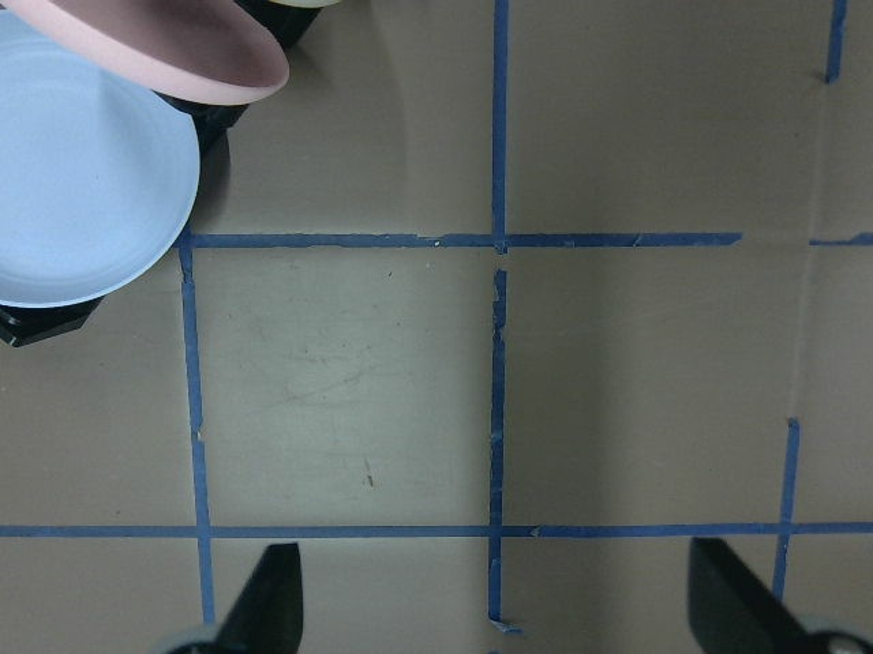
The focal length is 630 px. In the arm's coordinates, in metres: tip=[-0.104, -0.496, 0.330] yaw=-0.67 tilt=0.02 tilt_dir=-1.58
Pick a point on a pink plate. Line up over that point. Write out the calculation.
Pink plate: pixel (198, 51)
Spot straight below the gripper: (453, 345)
Gap right in the picture ≈ -0.147 m
Gap up in the picture ≈ 0.195 m
Picture right, in the arm's axes = (cos(yaw), sin(yaw)) = (cos(-0.67), sin(-0.67)) = (0.784, -0.621)
Picture up, in the arm's axes = (-sin(yaw), cos(yaw)) = (0.621, 0.784)
Move = gap right · picture right + gap up · picture up = -0.147 · (0.784, -0.621) + 0.195 · (0.621, 0.784) = (0.006, 0.244) m
New position = tip + move = (-0.104, -0.496) + (0.006, 0.244) = (-0.098, -0.252) m
Length of the move = √(0.006² + 0.244²) = 0.244 m
Lined up before the move (within 0.02 m)? 0.244 ≥ 0.02, so no
